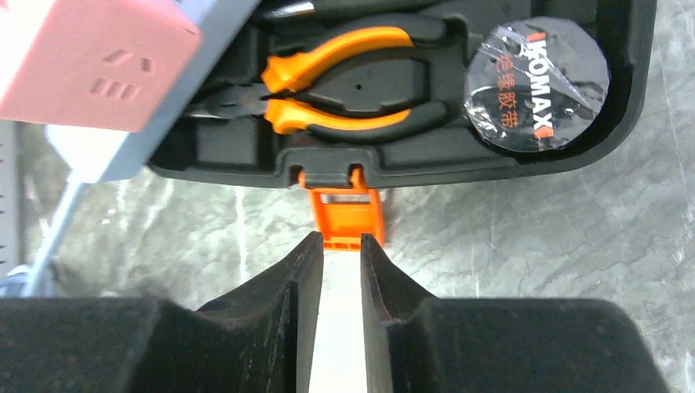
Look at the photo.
[request] If the picture were flipped upside down, would the power strip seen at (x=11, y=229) be below the red adapter?
[A] no [B] yes
[reply] [A] no
[request] To get closer to the power strip, which way should the gripper slide sideways in the camera's view, left or right?
[A] right [B] left
[reply] [B] left
[request] Would the right arm have the shorter reach to the power strip, if arms stood at the photo's left and right edges?
[A] yes [B] no
[reply] [B] no
[request] Say someone nudges the red adapter straight toward the middle of the picture. Would it slide right or left?
[A] left [B] right
[reply] [B] right
